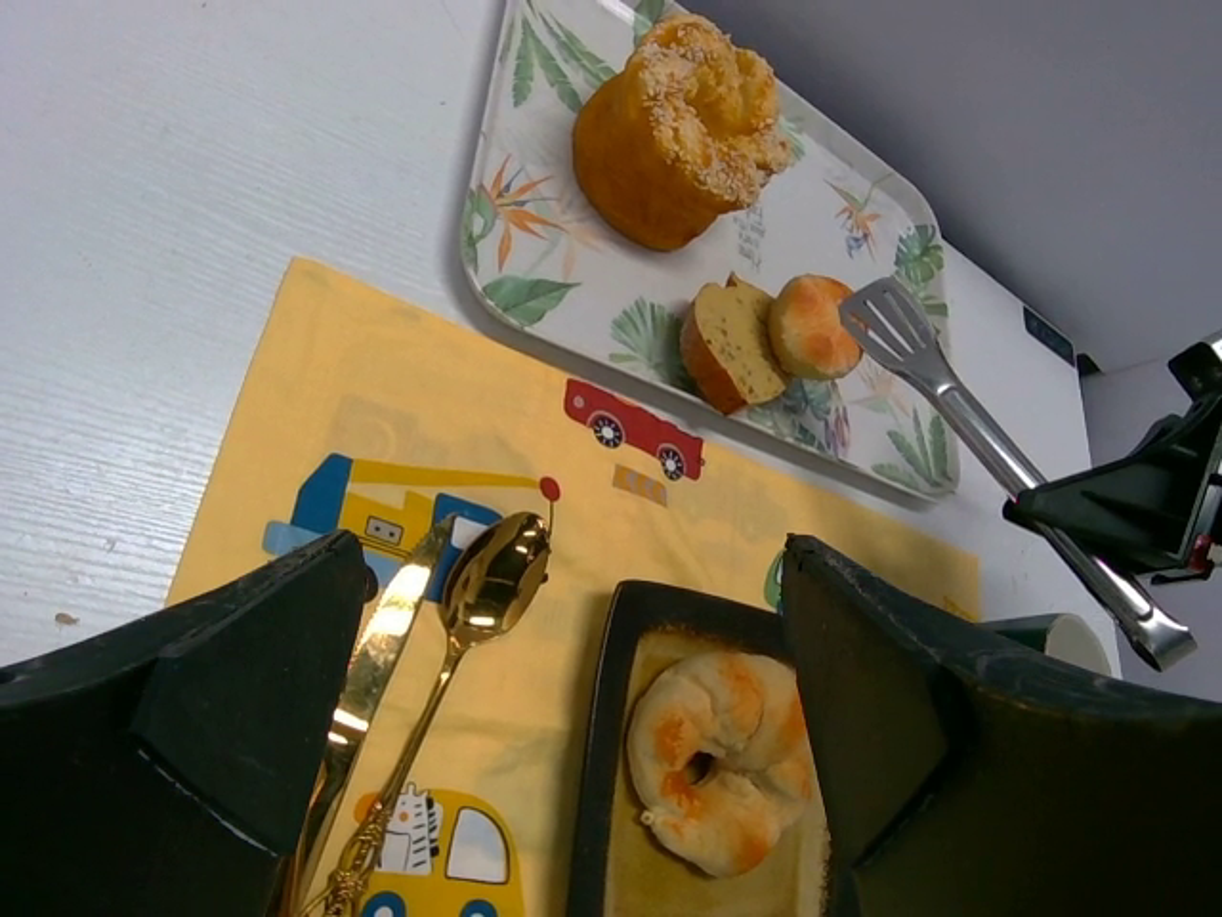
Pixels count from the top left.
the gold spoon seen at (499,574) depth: 0.34 m
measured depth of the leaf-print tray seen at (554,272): 0.43 m
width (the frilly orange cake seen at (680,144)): 0.13 m
